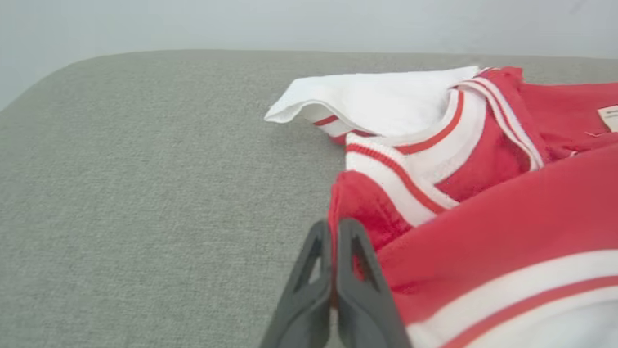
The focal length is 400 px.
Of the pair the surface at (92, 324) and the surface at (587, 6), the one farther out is the surface at (587, 6).
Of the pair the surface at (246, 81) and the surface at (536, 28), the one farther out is the surface at (536, 28).
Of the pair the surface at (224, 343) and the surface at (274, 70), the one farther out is the surface at (274, 70).
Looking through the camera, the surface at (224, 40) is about 56.5 centimetres away.
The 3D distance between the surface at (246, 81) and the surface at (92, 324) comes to 22.7 centimetres.
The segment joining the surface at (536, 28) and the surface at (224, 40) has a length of 40.6 centimetres.
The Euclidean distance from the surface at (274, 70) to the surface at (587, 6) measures 40.4 centimetres.
